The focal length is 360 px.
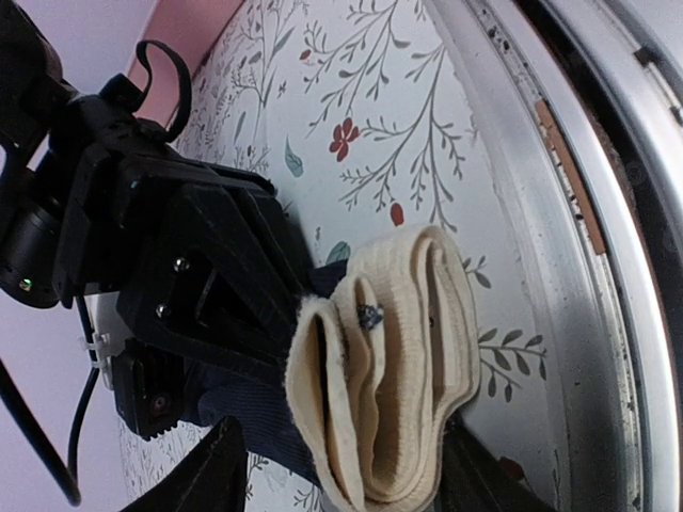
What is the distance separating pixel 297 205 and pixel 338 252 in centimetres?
4.0

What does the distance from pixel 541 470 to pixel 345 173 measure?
126 mm

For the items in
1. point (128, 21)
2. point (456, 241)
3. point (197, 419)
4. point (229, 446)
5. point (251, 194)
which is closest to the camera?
point (229, 446)

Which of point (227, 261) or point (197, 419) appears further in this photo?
point (197, 419)

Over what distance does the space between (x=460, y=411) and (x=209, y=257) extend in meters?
0.089

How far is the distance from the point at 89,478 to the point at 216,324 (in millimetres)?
643

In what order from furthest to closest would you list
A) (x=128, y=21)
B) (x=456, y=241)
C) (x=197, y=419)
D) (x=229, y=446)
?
1. (x=128, y=21)
2. (x=197, y=419)
3. (x=456, y=241)
4. (x=229, y=446)

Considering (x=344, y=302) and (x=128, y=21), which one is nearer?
(x=344, y=302)

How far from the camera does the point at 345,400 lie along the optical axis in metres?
0.085

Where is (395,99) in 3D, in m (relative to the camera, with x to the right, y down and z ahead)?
(0.022, -0.058, 0.131)

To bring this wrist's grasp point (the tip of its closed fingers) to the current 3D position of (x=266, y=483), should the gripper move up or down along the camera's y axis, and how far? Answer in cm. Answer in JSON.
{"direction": "down", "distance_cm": 6.8}

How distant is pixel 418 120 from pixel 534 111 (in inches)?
1.59

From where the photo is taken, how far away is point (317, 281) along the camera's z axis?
0.137 meters

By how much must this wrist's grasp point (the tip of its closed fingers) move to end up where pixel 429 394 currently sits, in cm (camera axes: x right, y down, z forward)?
(2.3, -1.5, -0.7)

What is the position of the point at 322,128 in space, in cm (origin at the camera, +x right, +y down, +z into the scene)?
(-0.7, -5.7, 16.4)

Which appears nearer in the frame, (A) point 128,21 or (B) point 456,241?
(B) point 456,241

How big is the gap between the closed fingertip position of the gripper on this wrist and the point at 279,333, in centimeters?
3.7

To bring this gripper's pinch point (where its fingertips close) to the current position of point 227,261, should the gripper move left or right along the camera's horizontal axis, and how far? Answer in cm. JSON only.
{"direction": "left", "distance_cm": 3.5}

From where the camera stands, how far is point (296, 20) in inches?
8.26

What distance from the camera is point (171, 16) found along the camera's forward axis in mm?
302

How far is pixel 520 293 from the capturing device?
0.086 m

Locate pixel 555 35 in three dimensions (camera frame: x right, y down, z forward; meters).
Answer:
(0.078, -0.077, 0.099)

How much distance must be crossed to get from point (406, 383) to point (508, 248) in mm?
45

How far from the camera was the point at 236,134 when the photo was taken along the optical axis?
0.809 feet

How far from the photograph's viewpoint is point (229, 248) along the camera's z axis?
0.109 meters

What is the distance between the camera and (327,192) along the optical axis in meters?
0.154

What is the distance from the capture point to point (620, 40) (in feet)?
0.221
